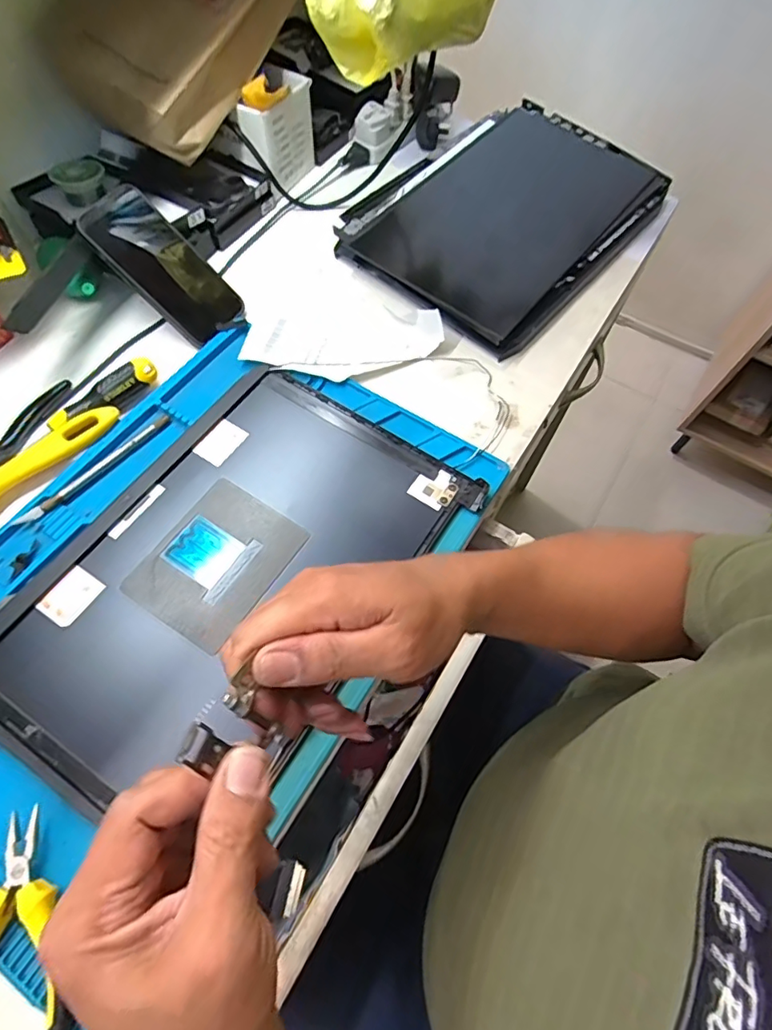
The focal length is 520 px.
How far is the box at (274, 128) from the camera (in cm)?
62.2
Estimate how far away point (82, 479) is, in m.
0.45
